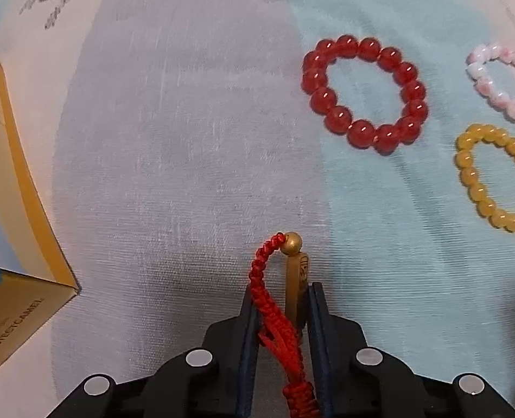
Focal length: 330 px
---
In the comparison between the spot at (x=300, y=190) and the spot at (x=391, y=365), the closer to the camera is the spot at (x=391, y=365).
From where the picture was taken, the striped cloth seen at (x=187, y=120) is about 170 mm away.
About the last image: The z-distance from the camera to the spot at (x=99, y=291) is 148 mm.
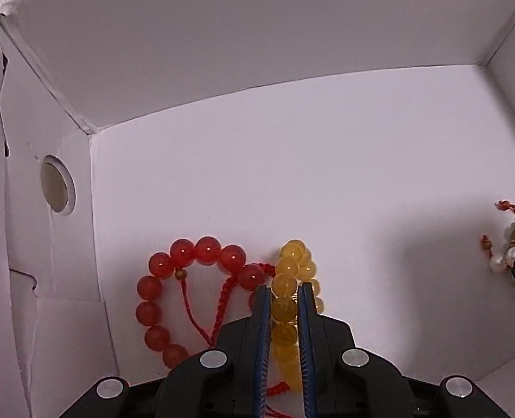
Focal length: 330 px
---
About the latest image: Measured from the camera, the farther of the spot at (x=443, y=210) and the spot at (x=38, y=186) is the spot at (x=443, y=210).
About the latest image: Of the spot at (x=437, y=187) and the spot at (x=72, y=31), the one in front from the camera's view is the spot at (x=72, y=31).
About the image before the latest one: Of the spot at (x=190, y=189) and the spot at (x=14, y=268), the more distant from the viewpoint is the spot at (x=190, y=189).
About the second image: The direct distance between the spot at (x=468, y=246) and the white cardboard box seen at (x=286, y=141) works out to 132 mm.
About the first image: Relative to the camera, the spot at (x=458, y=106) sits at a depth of 161 mm.
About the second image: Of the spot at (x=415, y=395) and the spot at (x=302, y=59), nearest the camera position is the spot at (x=415, y=395).
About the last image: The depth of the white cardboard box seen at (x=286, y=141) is 202 mm.
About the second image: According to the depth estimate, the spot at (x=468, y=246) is 176 mm from the camera.
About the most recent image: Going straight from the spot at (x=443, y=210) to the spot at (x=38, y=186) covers 227 mm.
